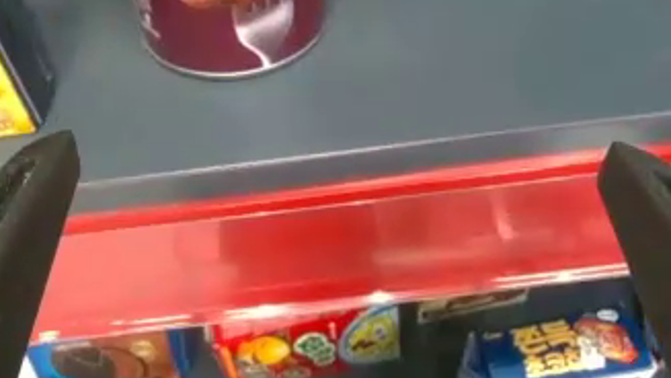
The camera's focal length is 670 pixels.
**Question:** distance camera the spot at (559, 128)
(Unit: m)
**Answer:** 0.199 metres.

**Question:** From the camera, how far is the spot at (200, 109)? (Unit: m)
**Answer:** 0.205 metres.

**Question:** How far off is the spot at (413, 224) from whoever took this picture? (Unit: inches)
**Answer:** 7.6 inches.

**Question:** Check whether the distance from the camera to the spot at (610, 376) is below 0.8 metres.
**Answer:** Yes.

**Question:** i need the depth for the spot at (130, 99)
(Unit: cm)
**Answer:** 20.8 centimetres.

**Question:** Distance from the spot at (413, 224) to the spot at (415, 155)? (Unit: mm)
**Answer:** 20 millimetres.

